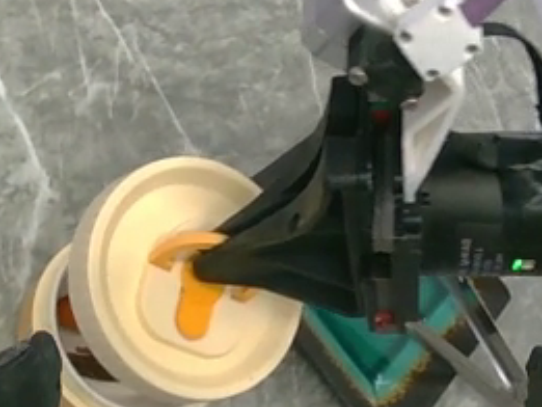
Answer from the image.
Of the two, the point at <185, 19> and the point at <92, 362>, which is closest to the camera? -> The point at <92, 362>.
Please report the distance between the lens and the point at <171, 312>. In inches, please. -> 14.6 inches.
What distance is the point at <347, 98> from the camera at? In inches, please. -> 11.6 inches.
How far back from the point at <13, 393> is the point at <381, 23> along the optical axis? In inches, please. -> 4.3 inches.
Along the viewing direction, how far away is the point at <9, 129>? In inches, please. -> 20.1 inches.
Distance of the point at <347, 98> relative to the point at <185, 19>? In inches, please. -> 14.0 inches.
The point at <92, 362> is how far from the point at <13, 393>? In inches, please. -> 12.1 inches.
